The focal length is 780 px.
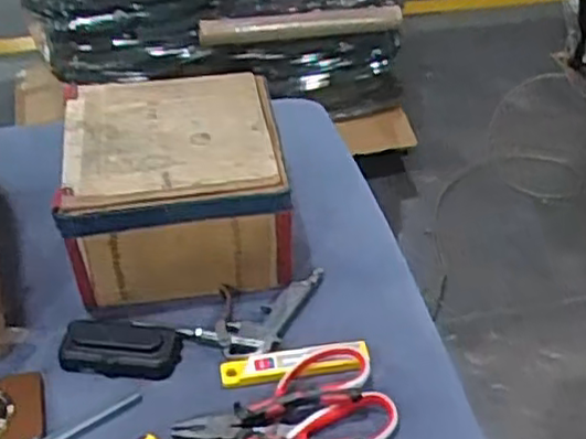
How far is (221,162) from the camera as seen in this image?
752 mm

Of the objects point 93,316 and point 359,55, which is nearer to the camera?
point 93,316

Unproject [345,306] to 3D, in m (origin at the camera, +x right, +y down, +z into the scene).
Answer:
(0.053, 0.087, 0.790)

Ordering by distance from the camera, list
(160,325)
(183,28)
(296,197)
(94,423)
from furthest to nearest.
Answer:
(183,28), (296,197), (160,325), (94,423)

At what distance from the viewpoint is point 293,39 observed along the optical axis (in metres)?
2.004

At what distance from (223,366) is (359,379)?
123mm

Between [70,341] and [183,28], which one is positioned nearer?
[70,341]

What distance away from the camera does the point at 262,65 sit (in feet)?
6.852

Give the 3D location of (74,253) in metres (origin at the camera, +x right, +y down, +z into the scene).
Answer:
(-0.203, 0.031, 0.734)

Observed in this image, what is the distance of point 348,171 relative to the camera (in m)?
0.983

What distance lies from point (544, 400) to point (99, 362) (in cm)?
115.8

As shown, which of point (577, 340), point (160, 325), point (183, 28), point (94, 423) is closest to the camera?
point (94, 423)

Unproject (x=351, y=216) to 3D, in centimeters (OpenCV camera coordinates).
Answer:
(6.8, -0.3, 91.1)

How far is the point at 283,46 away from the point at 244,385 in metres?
1.445

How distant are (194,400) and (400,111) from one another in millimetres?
1752

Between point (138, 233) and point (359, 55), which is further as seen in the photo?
point (359, 55)

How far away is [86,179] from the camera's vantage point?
2.448ft

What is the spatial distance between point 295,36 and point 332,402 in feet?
4.823

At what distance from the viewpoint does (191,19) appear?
1.955 meters

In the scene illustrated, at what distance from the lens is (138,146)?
784mm

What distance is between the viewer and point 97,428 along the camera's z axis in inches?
26.30

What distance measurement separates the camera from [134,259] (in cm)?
74.9

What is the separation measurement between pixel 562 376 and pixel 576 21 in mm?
944
